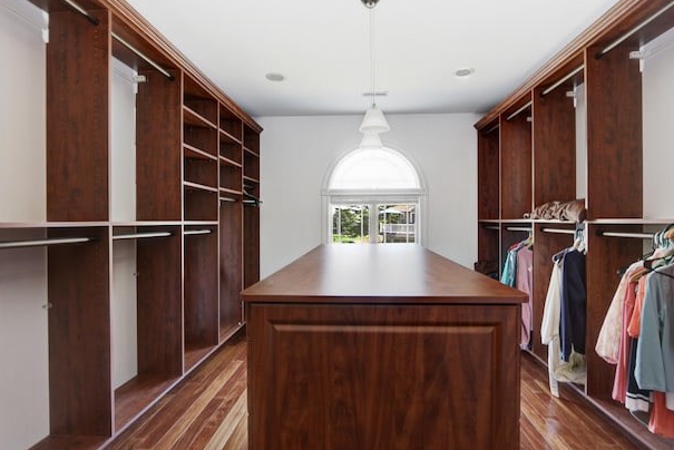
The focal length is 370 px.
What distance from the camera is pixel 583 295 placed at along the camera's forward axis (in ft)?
8.49

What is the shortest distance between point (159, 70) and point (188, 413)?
8.09 ft

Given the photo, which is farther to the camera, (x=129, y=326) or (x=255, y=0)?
(x=129, y=326)

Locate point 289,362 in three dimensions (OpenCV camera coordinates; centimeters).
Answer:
(-15, 42, 111)

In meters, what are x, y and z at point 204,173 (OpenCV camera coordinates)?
(-1.29, -0.50, 3.54)

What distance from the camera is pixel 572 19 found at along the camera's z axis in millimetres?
2535

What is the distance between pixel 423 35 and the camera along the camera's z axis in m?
2.75

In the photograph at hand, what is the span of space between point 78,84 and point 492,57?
3079 millimetres

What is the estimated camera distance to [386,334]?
1101 millimetres

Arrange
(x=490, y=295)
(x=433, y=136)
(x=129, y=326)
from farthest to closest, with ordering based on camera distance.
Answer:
(x=433, y=136) > (x=129, y=326) > (x=490, y=295)

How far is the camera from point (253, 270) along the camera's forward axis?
4.91 m

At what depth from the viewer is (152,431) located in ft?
7.58

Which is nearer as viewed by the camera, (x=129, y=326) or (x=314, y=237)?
(x=129, y=326)

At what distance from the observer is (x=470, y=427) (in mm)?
1087

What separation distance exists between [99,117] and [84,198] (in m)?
0.46

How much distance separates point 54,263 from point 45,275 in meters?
0.08

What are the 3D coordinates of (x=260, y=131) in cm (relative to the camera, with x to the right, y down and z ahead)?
(-103, -124, 488)

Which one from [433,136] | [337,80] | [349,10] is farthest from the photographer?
[433,136]

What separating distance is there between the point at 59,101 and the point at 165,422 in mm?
2077

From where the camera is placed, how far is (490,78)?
364cm

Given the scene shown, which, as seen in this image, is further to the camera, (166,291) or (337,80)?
(337,80)

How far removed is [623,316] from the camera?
2.01m

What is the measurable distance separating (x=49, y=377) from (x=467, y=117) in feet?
16.1
